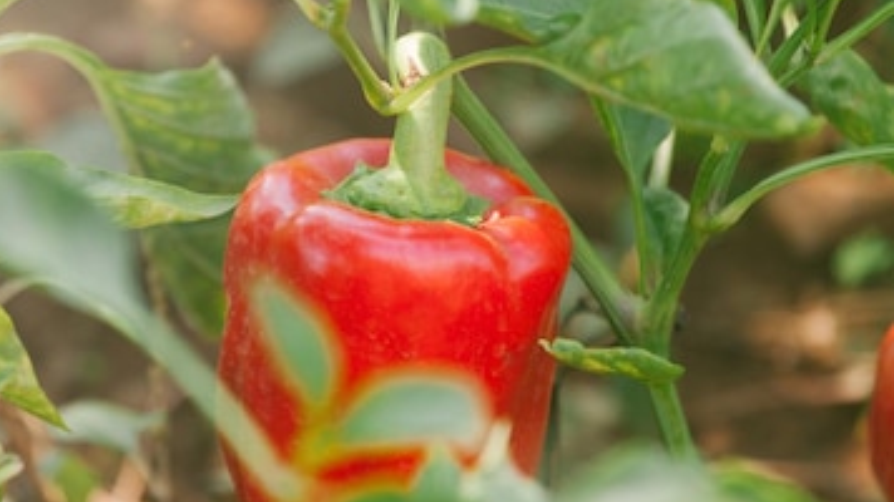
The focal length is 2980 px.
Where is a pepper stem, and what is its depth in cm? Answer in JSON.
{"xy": [415, 146], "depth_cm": 71.5}
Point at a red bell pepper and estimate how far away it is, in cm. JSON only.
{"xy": [380, 335], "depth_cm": 70.4}
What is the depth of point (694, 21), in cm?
58.3
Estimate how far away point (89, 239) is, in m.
0.480
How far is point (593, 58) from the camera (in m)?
0.614
